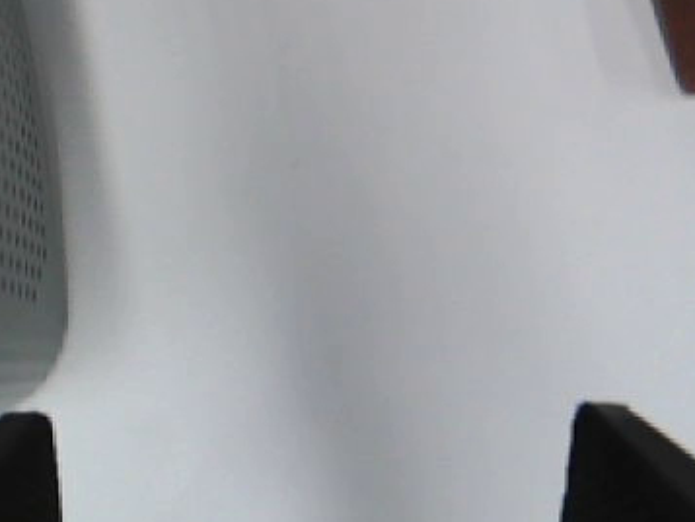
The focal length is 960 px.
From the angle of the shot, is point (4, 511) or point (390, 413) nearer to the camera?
point (4, 511)

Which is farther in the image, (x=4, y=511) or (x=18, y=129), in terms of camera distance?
(x=18, y=129)

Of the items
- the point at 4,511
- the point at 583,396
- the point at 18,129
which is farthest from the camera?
the point at 583,396

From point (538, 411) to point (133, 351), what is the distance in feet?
0.624

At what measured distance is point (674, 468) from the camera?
0.102 m

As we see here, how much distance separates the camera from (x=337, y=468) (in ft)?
1.460

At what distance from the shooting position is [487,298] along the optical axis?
45.7 cm

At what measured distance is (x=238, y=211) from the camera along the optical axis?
460 millimetres

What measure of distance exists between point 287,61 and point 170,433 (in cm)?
18.8

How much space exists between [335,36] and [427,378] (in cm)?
17.3

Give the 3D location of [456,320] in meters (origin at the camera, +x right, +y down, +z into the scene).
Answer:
(0.051, 0.028, 0.456)

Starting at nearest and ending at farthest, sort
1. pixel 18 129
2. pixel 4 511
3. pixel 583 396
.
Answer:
pixel 4 511, pixel 18 129, pixel 583 396

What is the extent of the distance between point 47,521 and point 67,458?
34.6 centimetres

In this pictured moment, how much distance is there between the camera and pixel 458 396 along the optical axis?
45.1 cm

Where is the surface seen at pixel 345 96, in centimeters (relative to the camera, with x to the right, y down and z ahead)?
(-0.1, -8.1, 46.9)

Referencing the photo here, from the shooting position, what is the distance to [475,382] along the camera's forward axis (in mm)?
452

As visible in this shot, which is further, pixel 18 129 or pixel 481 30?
pixel 481 30

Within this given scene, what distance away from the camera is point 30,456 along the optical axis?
10.7 centimetres

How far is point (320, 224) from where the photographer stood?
460 millimetres

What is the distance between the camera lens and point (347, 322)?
0.454 m

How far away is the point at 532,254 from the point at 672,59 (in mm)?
119

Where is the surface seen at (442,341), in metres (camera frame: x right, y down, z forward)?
(0.045, 0.038, 0.454)

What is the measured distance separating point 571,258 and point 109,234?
0.220m
